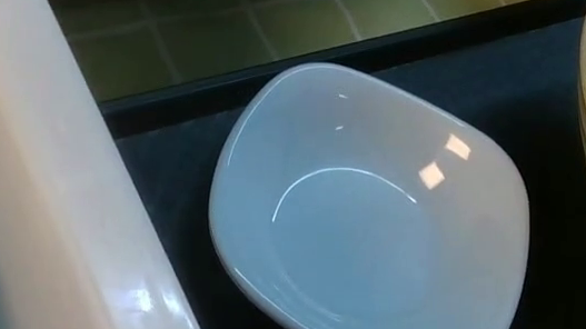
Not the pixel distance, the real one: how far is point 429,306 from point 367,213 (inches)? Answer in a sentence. The 3D distance between point 429,306 and point 367,213 comes to 1.9in.
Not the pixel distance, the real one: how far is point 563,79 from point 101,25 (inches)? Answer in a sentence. The 3D distance between point 563,79 and point 101,25 comes to 9.0in.
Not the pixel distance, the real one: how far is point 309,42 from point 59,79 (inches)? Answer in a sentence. The 3D distance between point 309,42 and point 59,79 comes to 9.3in.
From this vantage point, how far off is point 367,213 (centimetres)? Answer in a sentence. Point 367,213 is at a depth of 42.1cm.
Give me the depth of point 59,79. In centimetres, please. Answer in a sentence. Looking through the camera, point 59,79 is about 25.0cm away.
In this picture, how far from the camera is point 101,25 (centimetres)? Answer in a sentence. Looking through the camera, point 101,25 is about 44.1cm away.
